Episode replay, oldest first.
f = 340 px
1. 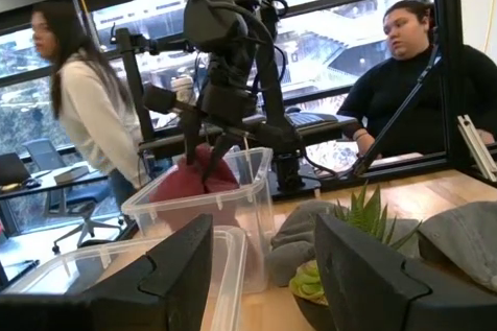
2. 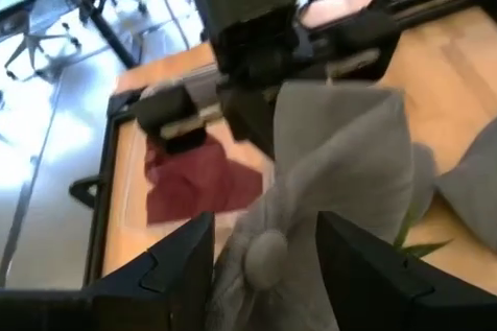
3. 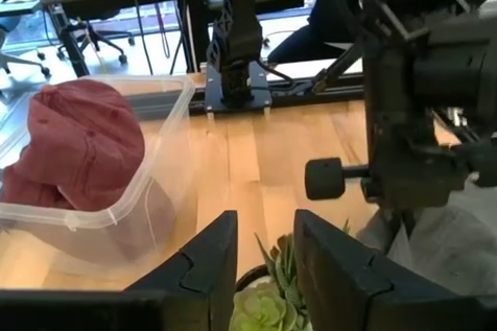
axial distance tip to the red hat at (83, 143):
0.226 meters
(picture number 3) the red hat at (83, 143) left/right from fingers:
left 0.163 meters
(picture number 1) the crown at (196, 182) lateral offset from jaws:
left 0.066 meters
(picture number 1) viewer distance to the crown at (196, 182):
0.474 meters
